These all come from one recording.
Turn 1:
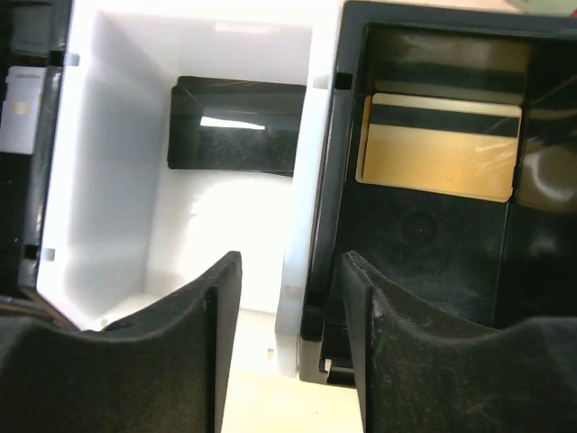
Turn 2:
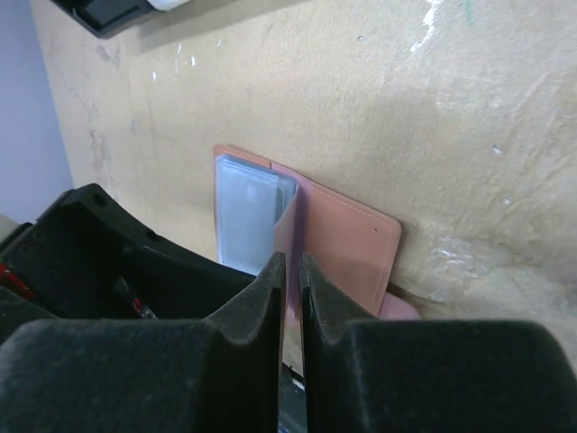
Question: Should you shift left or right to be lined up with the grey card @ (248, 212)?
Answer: left

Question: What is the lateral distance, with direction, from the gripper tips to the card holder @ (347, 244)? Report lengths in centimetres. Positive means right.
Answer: 3.0

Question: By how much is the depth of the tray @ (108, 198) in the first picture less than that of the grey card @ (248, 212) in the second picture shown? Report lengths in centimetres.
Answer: 5.3

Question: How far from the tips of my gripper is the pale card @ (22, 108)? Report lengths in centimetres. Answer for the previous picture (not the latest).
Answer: 22.1

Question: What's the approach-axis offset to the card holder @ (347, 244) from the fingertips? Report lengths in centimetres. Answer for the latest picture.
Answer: 3.0

